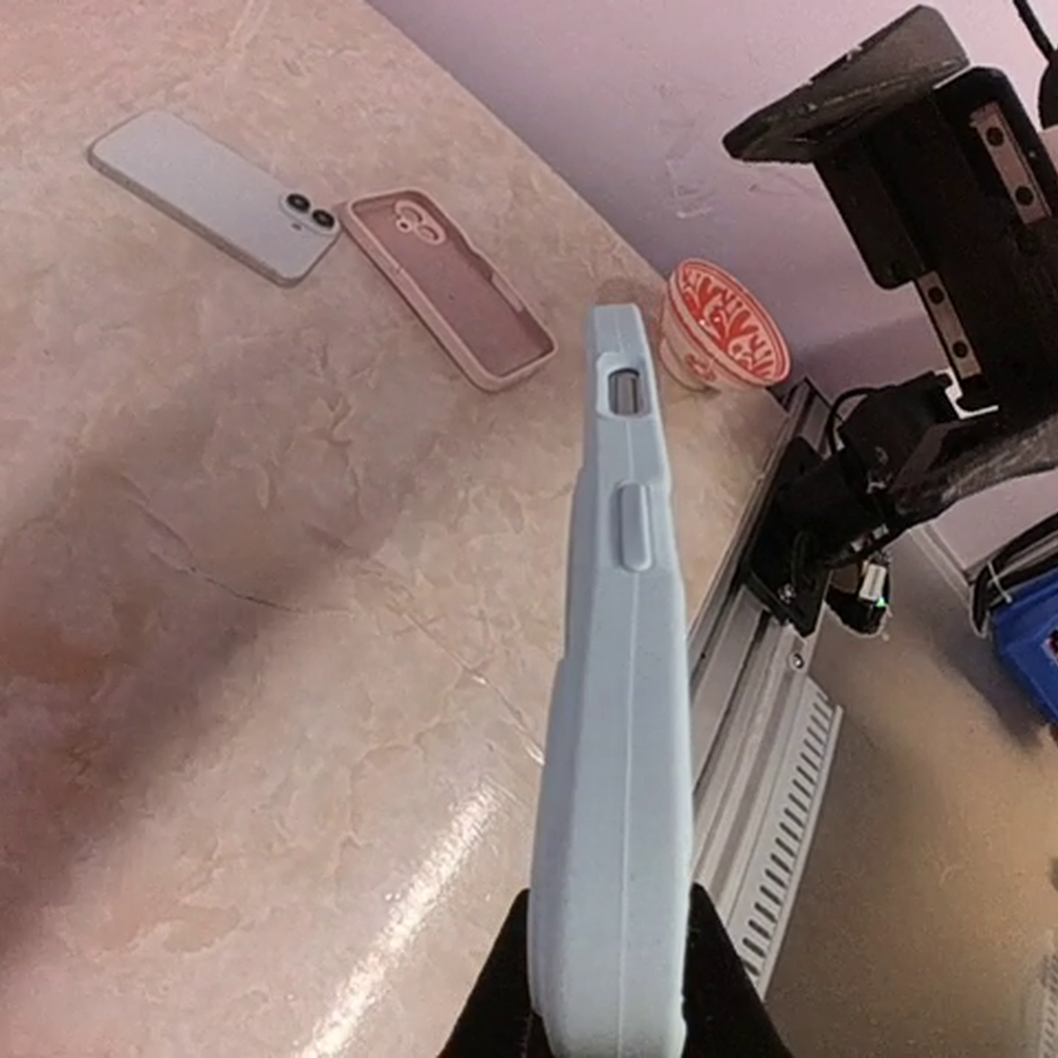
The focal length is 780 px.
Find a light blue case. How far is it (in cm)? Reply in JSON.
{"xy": [611, 869], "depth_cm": 5.8}
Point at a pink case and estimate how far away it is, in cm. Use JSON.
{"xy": [450, 285], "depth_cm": 45.0}
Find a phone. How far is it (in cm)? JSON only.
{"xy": [157, 155], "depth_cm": 34.6}
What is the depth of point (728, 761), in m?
0.404
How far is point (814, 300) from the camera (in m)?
0.683
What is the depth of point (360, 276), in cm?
41.1
